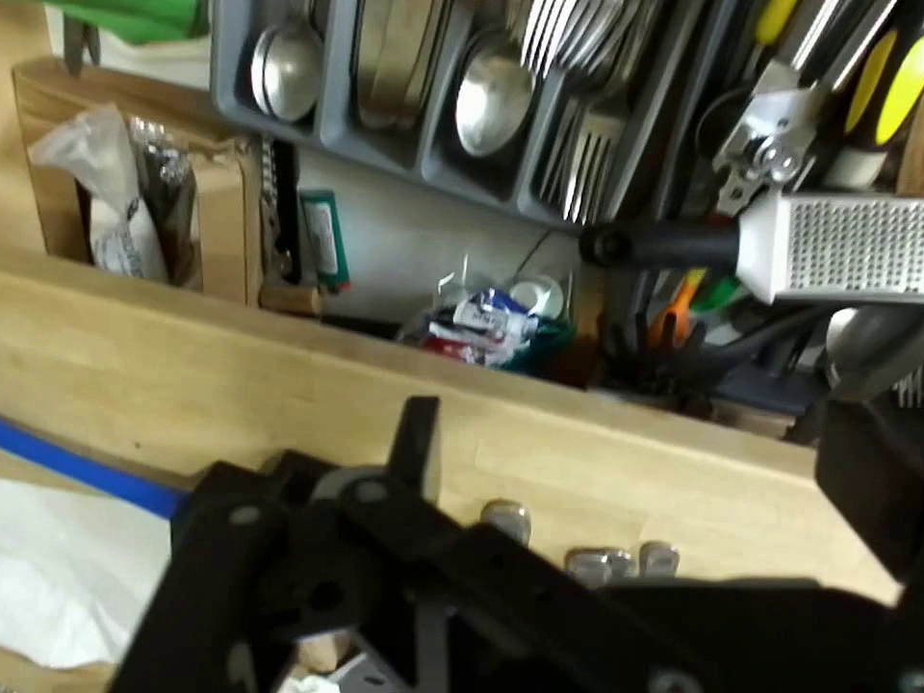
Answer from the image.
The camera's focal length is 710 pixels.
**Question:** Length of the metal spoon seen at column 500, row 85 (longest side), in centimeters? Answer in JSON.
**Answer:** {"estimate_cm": 6.6}

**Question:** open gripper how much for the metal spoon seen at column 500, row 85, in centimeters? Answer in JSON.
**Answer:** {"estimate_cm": 4.1}

